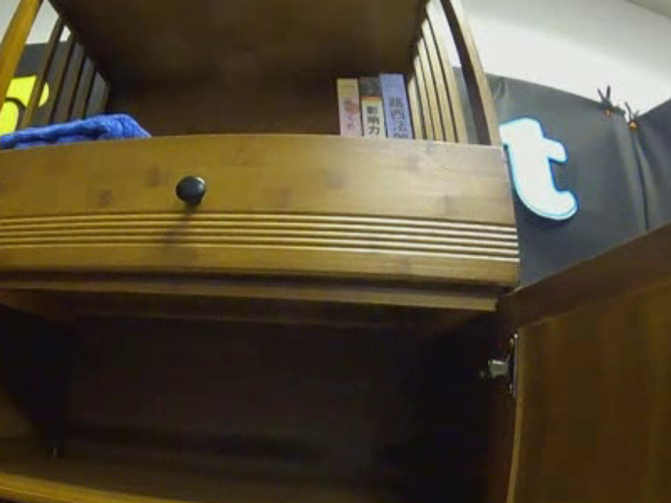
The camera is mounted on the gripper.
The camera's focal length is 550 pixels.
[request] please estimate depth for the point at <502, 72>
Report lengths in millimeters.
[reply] 1350
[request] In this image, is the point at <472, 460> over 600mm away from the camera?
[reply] No.
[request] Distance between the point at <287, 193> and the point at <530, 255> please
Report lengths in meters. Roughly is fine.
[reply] 0.76
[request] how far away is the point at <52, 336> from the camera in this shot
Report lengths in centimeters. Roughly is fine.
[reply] 68
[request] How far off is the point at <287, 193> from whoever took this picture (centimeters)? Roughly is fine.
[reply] 47
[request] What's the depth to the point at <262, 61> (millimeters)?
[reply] 918
